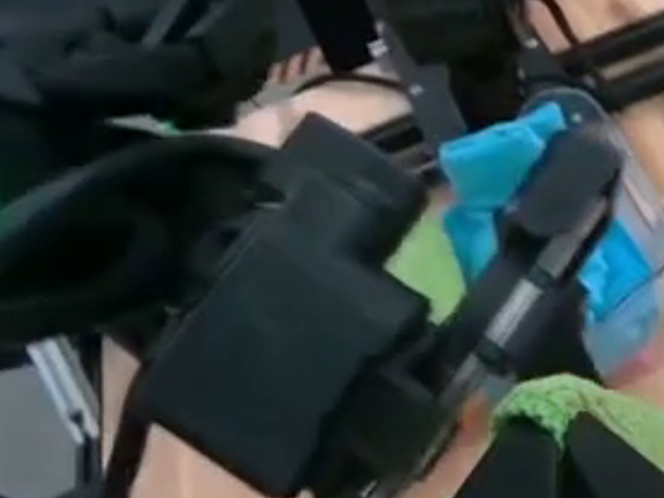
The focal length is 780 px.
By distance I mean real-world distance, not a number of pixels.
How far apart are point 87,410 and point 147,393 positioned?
0.46m

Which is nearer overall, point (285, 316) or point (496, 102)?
point (285, 316)

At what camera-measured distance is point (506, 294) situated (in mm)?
202

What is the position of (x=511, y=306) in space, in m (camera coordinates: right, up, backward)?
(0.047, -0.015, -0.201)

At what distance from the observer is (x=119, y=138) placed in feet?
0.67

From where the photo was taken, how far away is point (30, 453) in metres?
1.73

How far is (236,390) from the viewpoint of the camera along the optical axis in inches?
6.66

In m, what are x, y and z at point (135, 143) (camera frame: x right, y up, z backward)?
(-0.044, 0.024, -0.199)

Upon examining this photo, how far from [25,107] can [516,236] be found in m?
0.12

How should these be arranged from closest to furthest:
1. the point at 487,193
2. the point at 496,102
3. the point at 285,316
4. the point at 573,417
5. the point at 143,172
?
the point at 573,417
the point at 285,316
the point at 143,172
the point at 487,193
the point at 496,102

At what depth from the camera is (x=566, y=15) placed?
2.280 ft

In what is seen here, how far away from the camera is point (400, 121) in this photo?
2.215 feet

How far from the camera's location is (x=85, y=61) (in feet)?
0.67

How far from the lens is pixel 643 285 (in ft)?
1.38

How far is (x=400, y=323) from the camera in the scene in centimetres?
16.9

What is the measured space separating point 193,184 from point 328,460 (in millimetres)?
71

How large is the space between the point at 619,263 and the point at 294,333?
31.5 cm

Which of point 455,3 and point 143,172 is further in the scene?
point 455,3

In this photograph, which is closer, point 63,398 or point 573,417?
point 573,417

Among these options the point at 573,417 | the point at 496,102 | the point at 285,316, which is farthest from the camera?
the point at 496,102

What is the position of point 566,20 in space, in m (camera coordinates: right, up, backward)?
(0.208, 0.203, -0.682)

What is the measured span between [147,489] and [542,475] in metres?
0.51

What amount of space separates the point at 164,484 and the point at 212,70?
0.40 m
